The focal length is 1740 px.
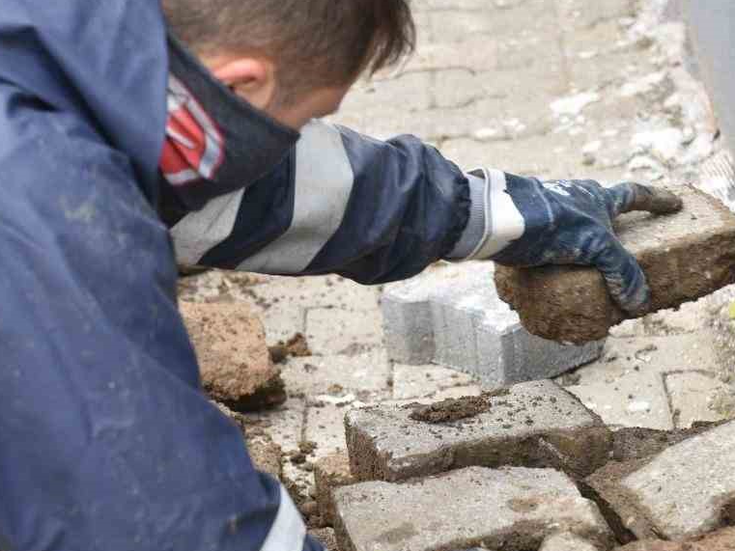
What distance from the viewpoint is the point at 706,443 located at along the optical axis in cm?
354

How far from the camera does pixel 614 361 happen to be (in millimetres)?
4746

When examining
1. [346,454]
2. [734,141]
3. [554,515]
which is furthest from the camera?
[734,141]

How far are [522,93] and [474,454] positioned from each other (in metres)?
2.84

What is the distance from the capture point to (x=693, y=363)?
4.66m

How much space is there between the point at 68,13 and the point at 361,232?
111 centimetres

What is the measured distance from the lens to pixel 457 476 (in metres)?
3.57

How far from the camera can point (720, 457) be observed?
11.4 feet

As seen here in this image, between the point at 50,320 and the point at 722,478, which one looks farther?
the point at 722,478

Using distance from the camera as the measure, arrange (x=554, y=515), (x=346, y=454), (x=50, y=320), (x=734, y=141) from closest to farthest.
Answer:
1. (x=50, y=320)
2. (x=554, y=515)
3. (x=346, y=454)
4. (x=734, y=141)

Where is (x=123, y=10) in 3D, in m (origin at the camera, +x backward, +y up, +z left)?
(-2.36, 0.36, 0.33)

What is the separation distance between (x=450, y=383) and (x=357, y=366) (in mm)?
311

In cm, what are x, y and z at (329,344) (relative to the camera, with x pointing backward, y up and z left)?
(-505, -20, 11)

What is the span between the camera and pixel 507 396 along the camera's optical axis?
3971 millimetres

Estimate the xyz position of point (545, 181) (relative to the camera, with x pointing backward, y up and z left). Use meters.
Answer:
(-3.79, 0.20, -0.39)

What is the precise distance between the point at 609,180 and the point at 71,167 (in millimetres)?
3453

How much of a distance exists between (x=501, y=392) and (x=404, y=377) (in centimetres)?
84

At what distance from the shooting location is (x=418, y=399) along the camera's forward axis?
460 cm

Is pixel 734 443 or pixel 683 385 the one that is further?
pixel 683 385

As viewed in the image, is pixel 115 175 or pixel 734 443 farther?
pixel 734 443

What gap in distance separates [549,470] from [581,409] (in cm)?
36

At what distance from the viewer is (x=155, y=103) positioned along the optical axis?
2.38 meters

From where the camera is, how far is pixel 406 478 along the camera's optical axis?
3671 mm
